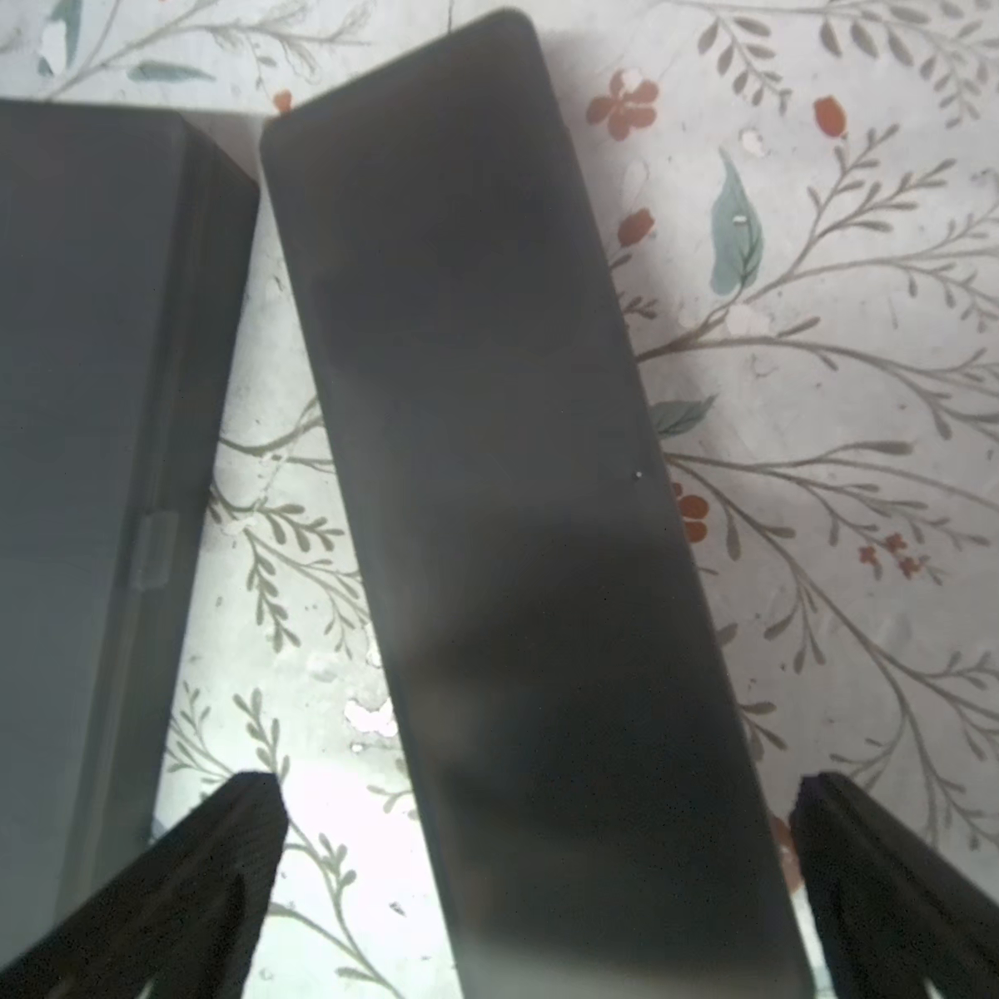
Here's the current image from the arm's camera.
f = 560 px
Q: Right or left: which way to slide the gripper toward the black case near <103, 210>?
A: Left, no doubt.
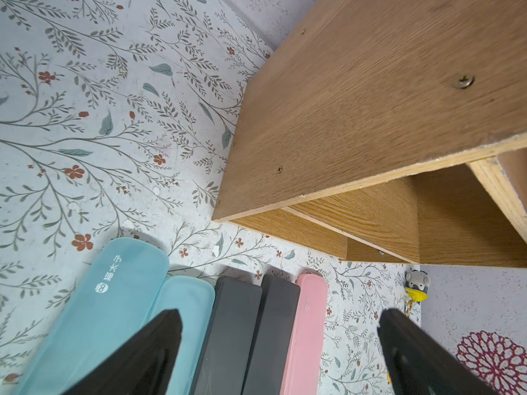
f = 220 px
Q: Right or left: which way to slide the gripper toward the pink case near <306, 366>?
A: Right, no doubt.
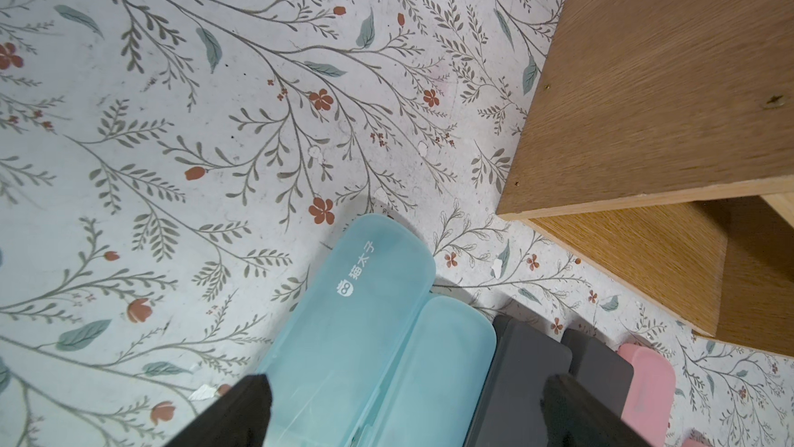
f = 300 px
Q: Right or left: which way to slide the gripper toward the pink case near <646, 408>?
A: Right, no doubt.
